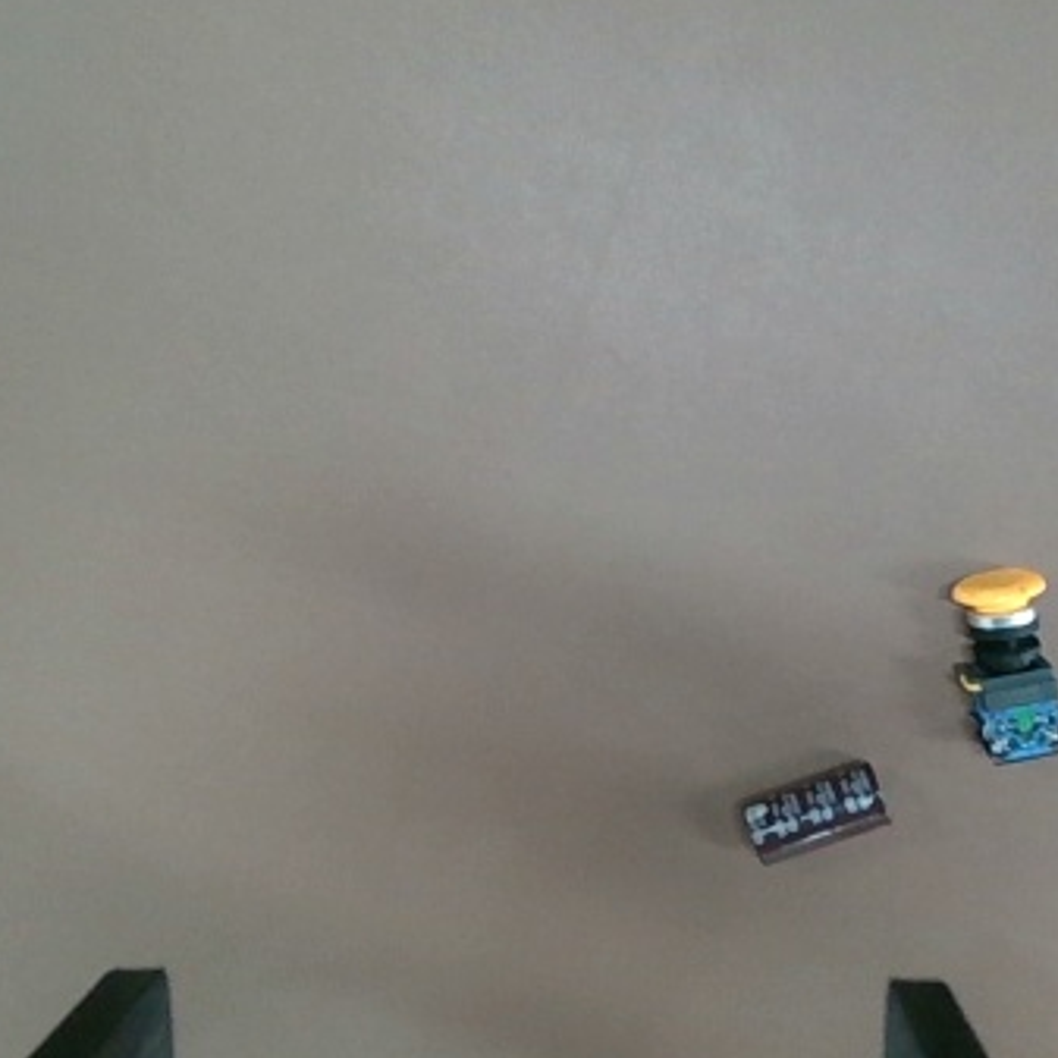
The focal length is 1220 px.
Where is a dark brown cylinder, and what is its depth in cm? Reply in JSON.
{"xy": [817, 808], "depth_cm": 53.6}
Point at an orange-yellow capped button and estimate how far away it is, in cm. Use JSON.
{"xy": [1006, 657], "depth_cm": 51.9}
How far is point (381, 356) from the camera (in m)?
0.54
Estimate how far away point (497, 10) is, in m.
0.52
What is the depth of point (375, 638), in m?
0.56
